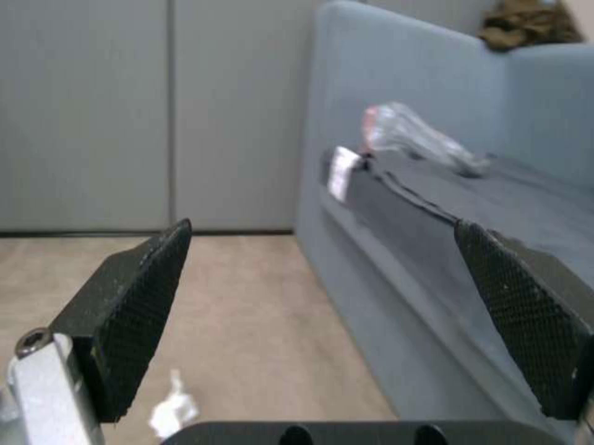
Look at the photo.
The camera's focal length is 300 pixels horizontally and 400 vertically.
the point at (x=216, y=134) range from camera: 96.7 cm
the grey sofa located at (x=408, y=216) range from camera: 51.8 cm
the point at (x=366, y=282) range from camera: 63.8 cm
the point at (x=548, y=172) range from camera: 91.8 cm
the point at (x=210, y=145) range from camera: 97.2 cm
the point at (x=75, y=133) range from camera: 83.4 cm
